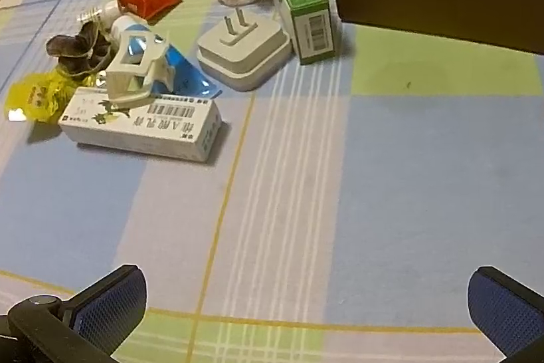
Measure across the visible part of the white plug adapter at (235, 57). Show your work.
Real size ≈ 6.8 cm
Edge pixels: (212, 76), (278, 23)
Size in the image = √((278 − 212)² + (76 − 23)²) = 85 px
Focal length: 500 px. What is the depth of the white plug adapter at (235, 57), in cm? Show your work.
Depth = focal length × real size ÷ size in the image = 500 × 6.8 ÷ 85 = 40.0 cm
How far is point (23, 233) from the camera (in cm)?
34.1
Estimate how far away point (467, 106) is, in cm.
34.9
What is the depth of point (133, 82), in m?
0.349
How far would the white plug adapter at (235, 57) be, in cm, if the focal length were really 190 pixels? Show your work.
Depth = focal length × real size ÷ size in the image = 190 × 6.8 ÷ 85 = 15.2 cm
